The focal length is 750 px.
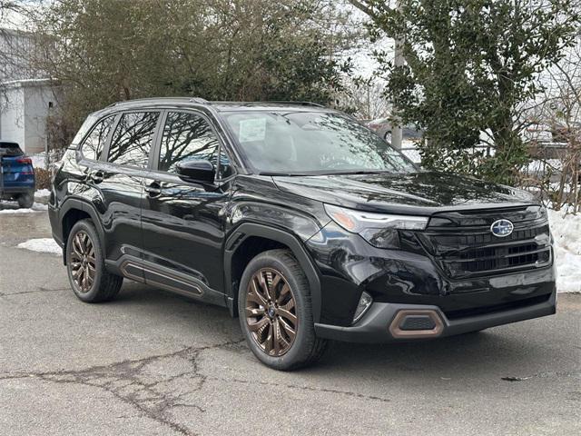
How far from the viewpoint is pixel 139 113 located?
665cm

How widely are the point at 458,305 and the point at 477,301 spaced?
5.4 inches

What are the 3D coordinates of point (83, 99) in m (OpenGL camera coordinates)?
(-4.08, 2.34, -14.76)

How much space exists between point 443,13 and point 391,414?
21.9 ft

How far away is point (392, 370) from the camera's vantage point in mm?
4992

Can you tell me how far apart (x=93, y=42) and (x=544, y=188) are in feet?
27.3

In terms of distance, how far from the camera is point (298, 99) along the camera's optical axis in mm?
12328

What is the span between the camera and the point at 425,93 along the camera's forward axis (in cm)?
983

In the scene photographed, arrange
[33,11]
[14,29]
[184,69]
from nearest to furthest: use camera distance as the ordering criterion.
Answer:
[184,69]
[33,11]
[14,29]

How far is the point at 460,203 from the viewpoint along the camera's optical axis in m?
4.62

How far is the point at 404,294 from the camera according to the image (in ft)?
14.3

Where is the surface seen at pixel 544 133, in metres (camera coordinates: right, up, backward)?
(3.31, 1.11, -9.75)

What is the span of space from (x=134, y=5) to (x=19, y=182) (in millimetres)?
5554

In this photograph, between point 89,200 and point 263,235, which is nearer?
point 263,235

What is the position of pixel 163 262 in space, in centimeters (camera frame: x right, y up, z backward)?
(-100, -35, -590)

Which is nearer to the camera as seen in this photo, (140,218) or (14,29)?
(140,218)

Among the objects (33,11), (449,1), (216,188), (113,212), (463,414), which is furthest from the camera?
(33,11)

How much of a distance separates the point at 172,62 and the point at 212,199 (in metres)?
8.25

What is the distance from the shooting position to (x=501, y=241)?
4.64m

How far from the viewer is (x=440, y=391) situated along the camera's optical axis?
455cm

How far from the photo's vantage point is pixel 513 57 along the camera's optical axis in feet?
30.9

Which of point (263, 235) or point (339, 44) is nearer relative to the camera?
point (263, 235)

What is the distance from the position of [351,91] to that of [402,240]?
35.6 ft
